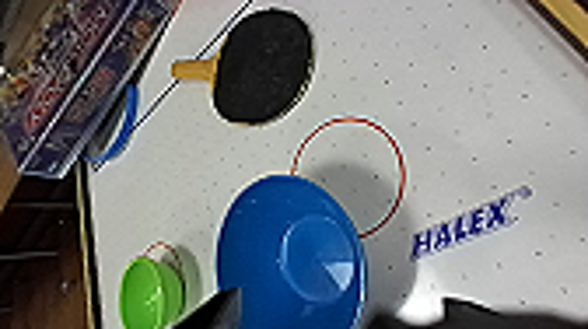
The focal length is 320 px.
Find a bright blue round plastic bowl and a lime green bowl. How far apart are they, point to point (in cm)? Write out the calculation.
Bright blue round plastic bowl: pixel (292, 257), depth ~ 33.6 cm
Lime green bowl: pixel (152, 292), depth ~ 46.7 cm
Gap across the image ~ 22.6 cm
Depth gap = 46.7 - 33.6 = 13.1 cm
Straight-line distance = sqrt(gap across the image**2 + depth gap**2) = sqrt(22.6**2 + 13.1**2) = 26.1 cm
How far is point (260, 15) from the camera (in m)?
0.396
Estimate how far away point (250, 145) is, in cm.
39.8
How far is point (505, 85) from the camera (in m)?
0.238
